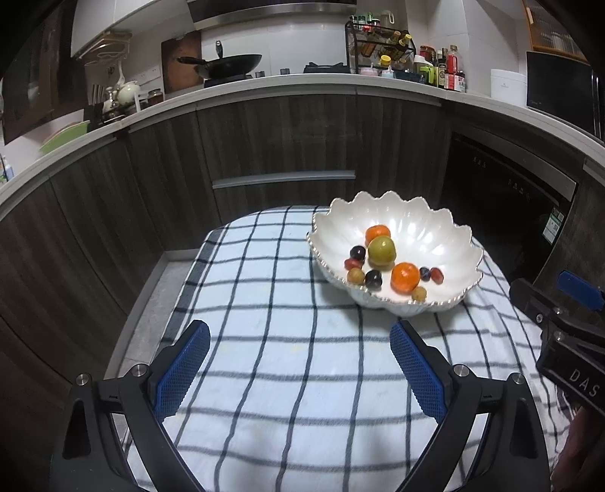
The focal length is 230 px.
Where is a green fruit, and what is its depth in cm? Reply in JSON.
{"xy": [381, 250], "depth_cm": 33.9}
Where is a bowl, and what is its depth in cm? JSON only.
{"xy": [427, 238], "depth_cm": 39.2}
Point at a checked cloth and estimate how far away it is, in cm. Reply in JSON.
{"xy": [299, 398], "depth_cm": 22.0}
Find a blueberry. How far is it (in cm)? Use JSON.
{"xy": [373, 277], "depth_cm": 32.1}
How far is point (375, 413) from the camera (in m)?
0.198
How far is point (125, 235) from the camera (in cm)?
78.9
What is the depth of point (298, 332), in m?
0.289
